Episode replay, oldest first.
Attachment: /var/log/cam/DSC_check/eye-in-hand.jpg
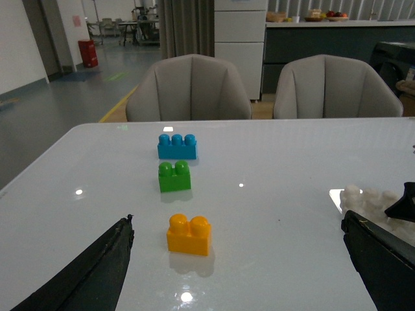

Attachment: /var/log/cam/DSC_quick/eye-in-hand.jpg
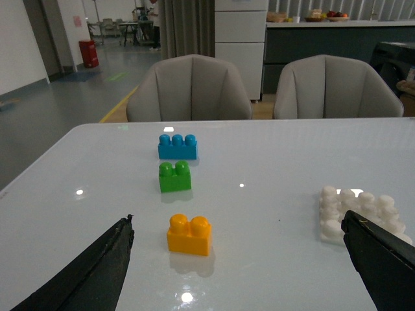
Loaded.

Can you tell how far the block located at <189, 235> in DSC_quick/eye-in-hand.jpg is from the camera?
approx. 0.383 m

